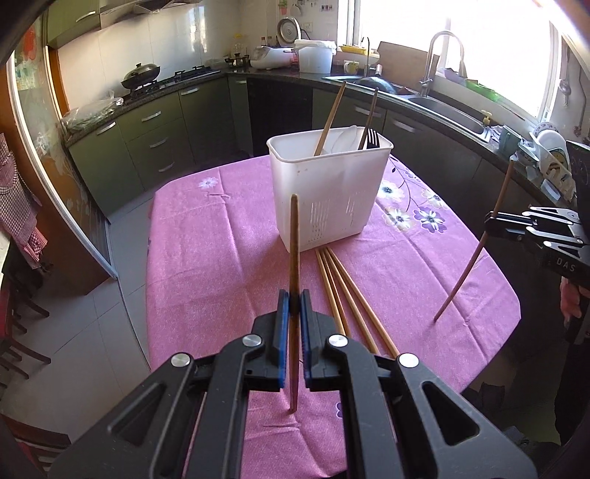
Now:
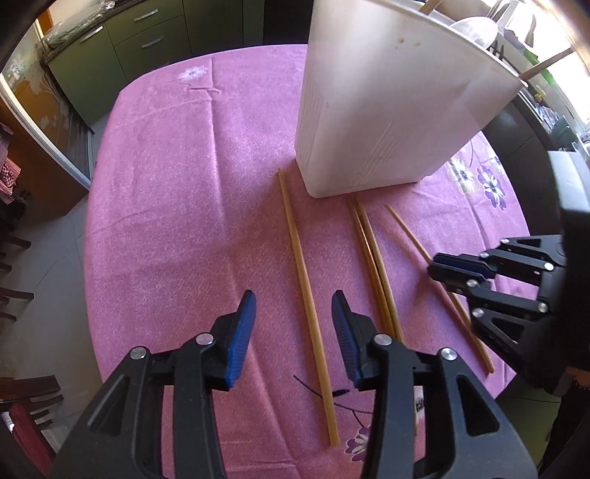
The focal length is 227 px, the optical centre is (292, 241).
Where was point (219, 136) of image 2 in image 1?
[234, 226]
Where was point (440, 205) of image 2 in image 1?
[378, 243]
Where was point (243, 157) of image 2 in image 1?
[249, 237]
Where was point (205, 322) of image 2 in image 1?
[233, 326]
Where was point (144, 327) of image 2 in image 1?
[193, 333]
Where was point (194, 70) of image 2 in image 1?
[208, 180]
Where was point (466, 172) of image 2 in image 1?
[402, 216]
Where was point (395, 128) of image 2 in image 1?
[317, 206]
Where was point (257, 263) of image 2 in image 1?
[262, 291]
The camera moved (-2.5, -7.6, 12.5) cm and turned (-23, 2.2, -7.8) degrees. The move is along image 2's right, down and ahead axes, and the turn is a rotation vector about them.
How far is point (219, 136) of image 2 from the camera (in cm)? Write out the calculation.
Match in image 1: (234, 226)
Lens distortion: too large to triangulate
Estimated depth ≈ 19.8 cm
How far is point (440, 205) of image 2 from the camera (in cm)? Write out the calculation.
Match in image 1: (378, 243)
Lens distortion: too large to triangulate
Estimated depth ≈ 20.2 cm
